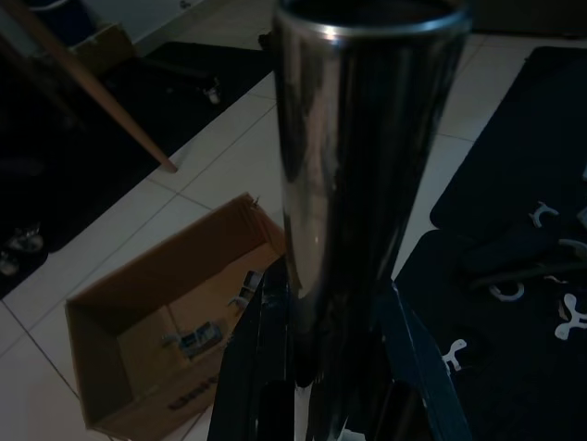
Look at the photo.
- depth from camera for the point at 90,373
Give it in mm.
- Approximately 611mm.
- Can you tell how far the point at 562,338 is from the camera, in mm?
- Somewhere near 575mm.
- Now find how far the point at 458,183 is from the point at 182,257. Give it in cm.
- They're about 63.6cm apart.
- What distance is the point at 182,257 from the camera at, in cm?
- Maybe 76.8cm.
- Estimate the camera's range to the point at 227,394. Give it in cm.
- Roughly 6.2cm.
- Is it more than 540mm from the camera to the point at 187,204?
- Yes
